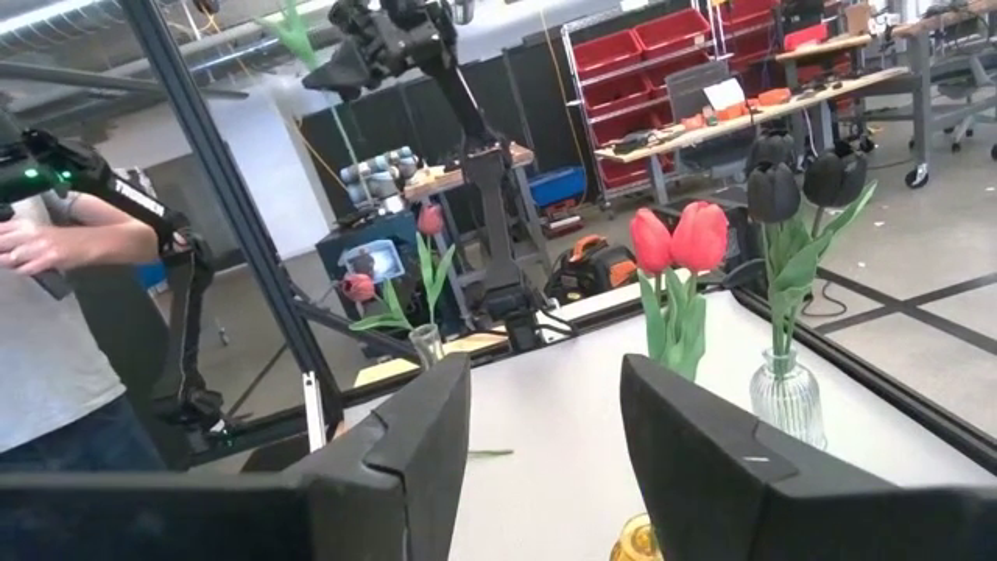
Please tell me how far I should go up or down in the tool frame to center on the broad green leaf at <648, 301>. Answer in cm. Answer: down 8.4 cm
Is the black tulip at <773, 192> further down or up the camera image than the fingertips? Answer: up
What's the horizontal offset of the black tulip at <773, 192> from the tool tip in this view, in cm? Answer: right 18.3 cm
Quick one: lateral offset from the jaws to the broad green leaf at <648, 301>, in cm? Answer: right 9.5 cm
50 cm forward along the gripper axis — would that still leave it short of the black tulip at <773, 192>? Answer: no
